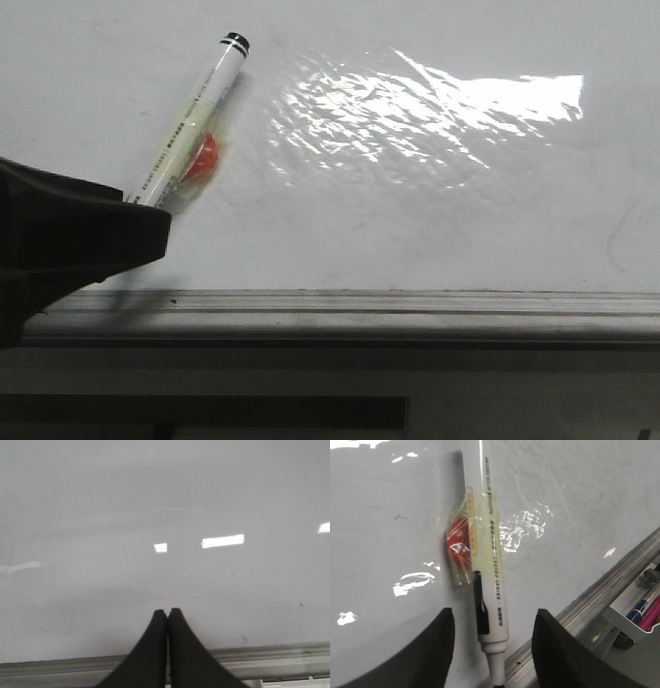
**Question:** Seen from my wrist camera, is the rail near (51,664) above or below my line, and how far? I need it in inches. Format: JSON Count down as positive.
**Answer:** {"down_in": 2.1}

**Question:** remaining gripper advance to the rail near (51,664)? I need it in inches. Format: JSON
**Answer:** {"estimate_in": 1.4}

